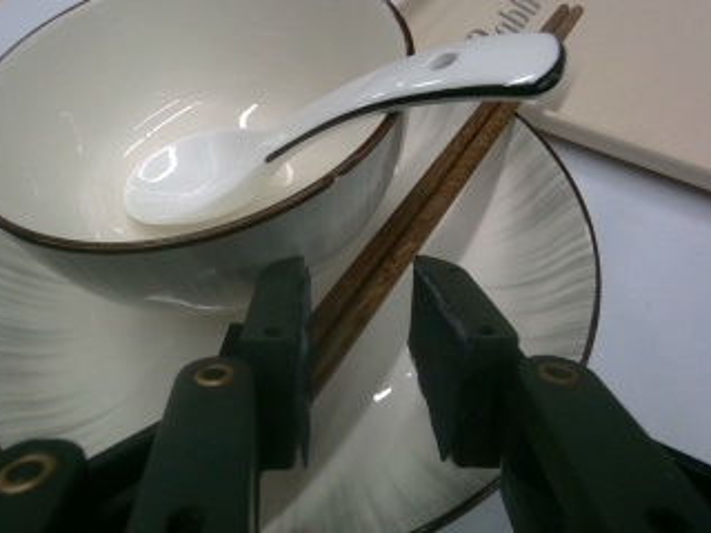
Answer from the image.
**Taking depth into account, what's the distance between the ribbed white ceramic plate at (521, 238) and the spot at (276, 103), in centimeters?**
9.1 cm.

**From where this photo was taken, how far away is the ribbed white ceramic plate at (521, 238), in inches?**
6.2 in.

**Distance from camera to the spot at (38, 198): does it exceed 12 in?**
No.

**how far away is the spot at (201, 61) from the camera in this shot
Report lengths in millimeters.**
158 mm.

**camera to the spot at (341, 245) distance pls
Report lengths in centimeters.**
11.7 cm.

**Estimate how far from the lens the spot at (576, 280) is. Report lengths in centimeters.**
13.5 cm.

